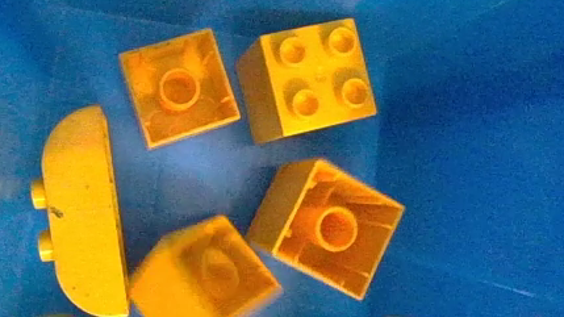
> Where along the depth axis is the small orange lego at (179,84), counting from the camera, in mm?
169 millimetres
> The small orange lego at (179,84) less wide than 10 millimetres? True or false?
False
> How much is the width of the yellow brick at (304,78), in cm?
4 centimetres
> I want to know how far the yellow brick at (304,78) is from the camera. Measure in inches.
6 inches
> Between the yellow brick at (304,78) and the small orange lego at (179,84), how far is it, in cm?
4 centimetres
